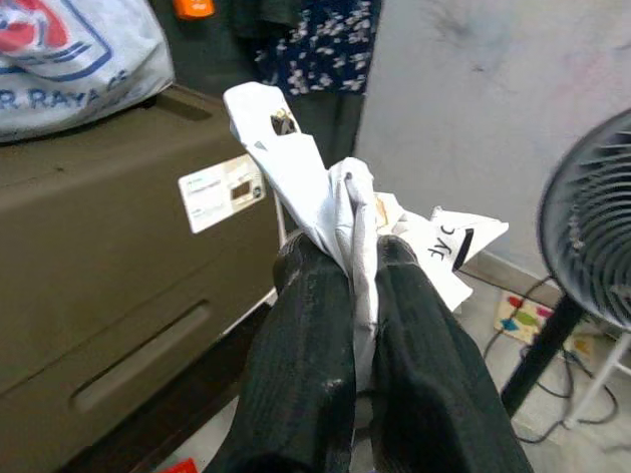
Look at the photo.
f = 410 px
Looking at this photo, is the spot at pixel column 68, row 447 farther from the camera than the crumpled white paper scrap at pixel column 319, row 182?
yes

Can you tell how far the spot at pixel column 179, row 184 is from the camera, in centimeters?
Looks like 33.3 cm.

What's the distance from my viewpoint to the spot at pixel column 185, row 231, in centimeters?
Maybe 34.3 cm.

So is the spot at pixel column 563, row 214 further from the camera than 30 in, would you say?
no

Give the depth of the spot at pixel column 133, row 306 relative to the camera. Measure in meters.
Close to 0.318 m.

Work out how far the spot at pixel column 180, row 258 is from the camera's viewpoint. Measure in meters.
Approximately 0.344 m.

